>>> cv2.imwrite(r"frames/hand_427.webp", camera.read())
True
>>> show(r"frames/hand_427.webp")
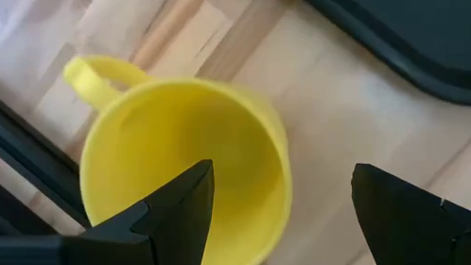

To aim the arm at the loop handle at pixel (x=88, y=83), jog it 10.0 centimetres to the left and 1.8 centimetres up.
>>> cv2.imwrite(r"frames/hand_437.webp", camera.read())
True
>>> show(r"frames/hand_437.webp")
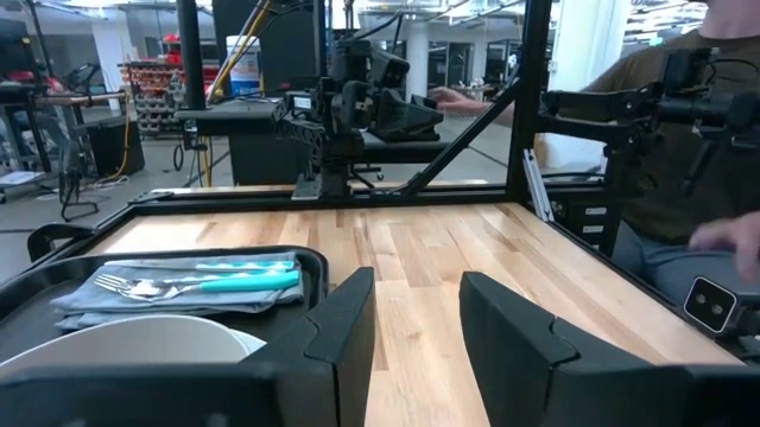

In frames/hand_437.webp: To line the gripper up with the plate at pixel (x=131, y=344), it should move 19.3 centimetres to the left and 12.6 centimetres down.
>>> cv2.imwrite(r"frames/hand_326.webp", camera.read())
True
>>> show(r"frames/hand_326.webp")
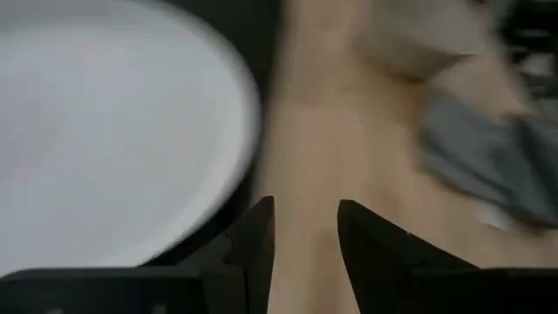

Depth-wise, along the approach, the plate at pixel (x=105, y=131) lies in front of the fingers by 11.5 centimetres.
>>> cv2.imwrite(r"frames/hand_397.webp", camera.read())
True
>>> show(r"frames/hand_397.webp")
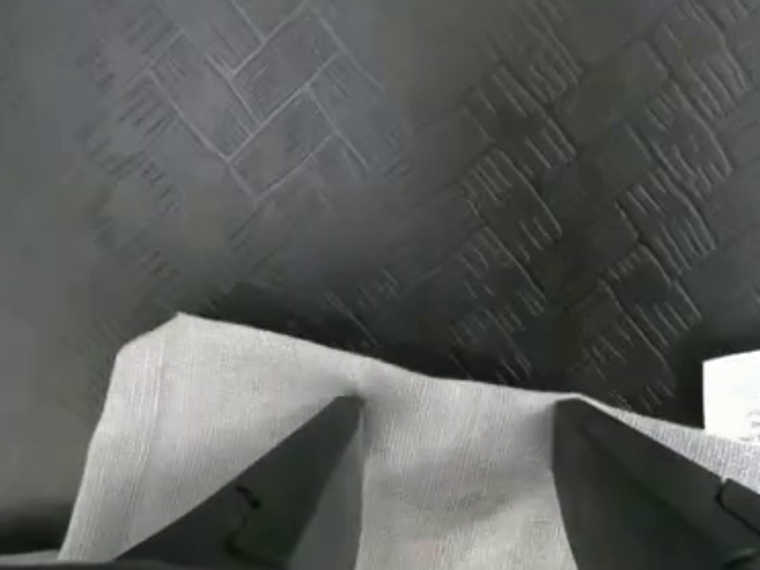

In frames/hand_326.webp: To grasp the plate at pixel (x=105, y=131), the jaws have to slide left.
